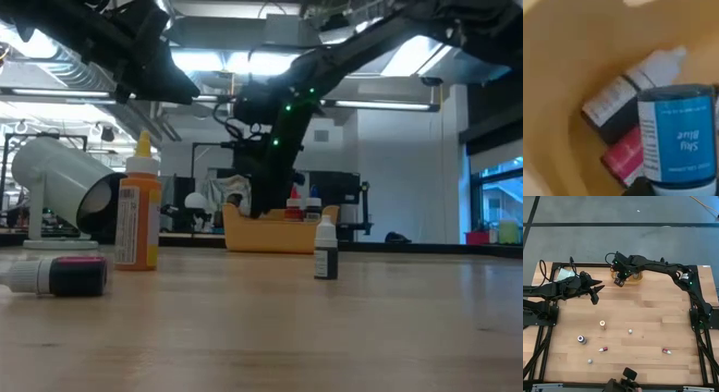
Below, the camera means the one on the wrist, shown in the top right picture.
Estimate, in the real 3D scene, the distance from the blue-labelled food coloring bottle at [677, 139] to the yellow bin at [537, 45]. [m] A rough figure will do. 0.05 m.
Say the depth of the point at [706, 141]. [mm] 92 mm.
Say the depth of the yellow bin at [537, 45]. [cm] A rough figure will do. 11 cm.
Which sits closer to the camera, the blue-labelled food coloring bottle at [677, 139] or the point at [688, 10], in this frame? The blue-labelled food coloring bottle at [677, 139].
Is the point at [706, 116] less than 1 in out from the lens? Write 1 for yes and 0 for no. 0
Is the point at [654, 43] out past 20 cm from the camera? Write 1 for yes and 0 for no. 0
